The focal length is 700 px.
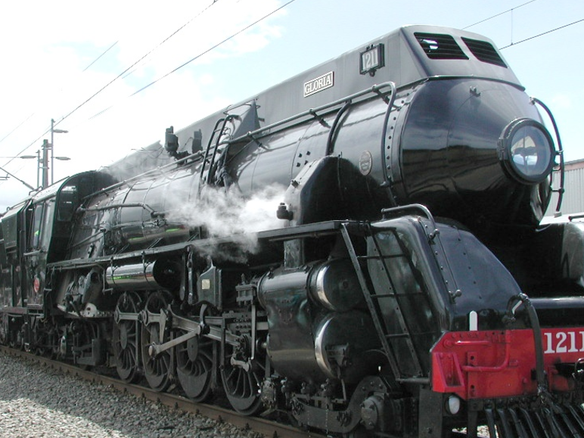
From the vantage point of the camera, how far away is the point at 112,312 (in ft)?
31.4

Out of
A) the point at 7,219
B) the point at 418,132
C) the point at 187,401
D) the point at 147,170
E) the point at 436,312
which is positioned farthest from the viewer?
the point at 7,219

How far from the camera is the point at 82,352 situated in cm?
1118

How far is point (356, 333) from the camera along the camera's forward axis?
16.5 ft

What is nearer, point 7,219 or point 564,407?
point 564,407

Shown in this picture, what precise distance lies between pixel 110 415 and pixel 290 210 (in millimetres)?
3919

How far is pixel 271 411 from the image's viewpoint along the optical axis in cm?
661

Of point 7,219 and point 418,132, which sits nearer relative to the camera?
point 418,132

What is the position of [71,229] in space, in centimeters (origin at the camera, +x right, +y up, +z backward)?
(-366, -18, -1155)

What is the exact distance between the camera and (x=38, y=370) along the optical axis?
1216 centimetres

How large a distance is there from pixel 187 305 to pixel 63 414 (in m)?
2.06

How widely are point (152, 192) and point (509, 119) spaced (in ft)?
16.3

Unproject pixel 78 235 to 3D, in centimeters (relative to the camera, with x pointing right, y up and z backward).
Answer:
(-346, -27, -1128)

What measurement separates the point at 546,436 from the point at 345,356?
1.40 m

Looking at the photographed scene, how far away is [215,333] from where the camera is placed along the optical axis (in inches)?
275

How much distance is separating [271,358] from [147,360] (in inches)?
146

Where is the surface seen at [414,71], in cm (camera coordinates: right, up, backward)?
(99, 119, -563)

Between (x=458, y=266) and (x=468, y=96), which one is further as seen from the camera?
(x=468, y=96)

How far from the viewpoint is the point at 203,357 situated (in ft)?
25.3

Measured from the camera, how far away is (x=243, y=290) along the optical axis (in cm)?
622

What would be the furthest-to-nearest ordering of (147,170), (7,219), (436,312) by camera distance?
(7,219), (147,170), (436,312)

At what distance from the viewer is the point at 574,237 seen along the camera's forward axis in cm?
548

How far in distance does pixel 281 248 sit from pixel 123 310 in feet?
12.7
